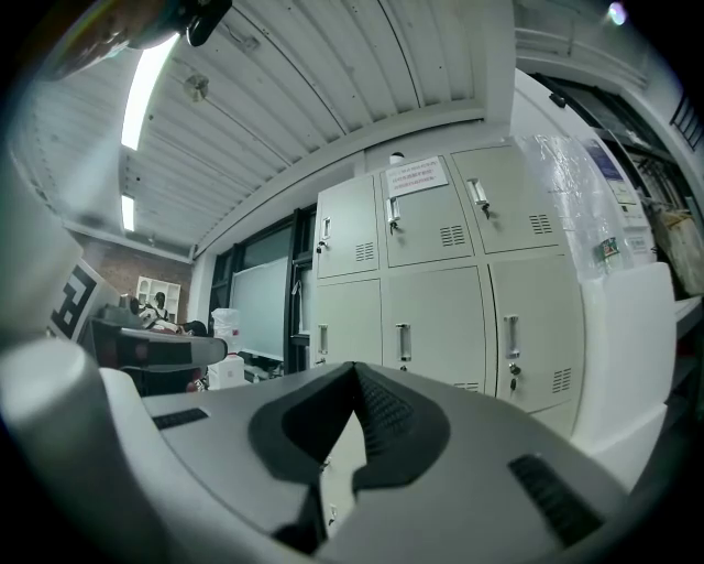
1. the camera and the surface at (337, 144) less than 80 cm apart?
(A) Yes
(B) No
(B) No
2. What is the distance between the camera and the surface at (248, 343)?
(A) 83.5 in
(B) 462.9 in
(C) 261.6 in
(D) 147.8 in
(A) 83.5 in
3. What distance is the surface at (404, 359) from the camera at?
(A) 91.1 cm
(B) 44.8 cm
(B) 44.8 cm
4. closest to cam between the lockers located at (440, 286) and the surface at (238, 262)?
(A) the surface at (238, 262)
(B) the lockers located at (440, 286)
(B) the lockers located at (440, 286)
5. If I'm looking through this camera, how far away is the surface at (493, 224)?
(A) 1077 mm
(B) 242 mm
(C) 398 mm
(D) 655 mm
(C) 398 mm
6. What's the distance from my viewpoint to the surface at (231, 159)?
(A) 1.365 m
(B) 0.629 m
(A) 1.365 m
